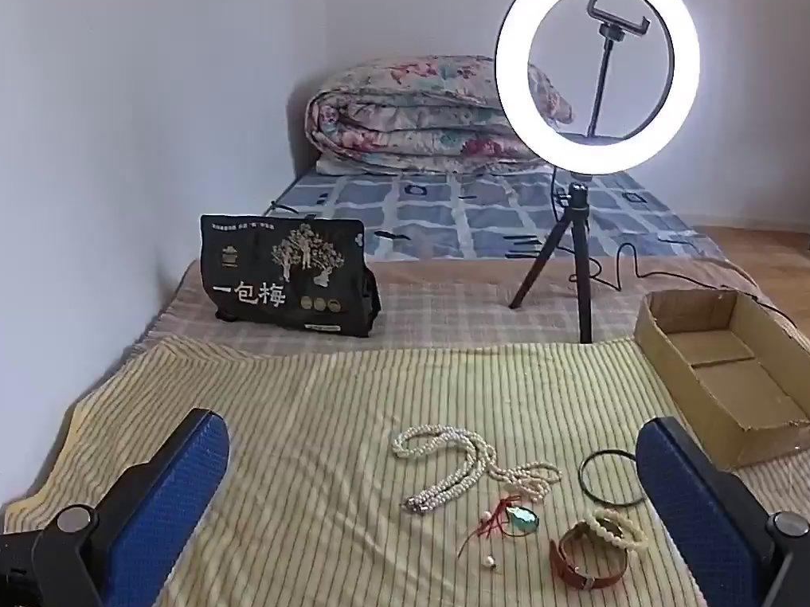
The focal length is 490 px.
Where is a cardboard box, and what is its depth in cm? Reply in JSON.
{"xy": [750, 390], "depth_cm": 47.8}
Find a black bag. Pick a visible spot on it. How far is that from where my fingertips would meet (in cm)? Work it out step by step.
Where the fingertips would meet: at (426, 403), depth ≈ 13.1 cm
Black bag: at (264, 268), depth ≈ 60.4 cm
Ahead = object depth − fingertip depth = 60.4 − 13.1 = 47.3 cm
Right of the fingertips ≈ -20.8 cm
Down from the fingertips ≈ -4.4 cm
Straight-line distance = √(ahead² + right² + down²) = √(47.3² + (-20.8)² + (-4.4)²) = 51.9 cm
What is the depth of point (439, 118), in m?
1.310
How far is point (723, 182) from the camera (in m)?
1.844
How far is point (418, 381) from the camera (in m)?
0.533
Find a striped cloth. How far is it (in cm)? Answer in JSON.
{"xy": [307, 595], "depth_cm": 29.9}
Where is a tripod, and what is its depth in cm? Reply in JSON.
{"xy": [613, 27], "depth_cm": 45.4}
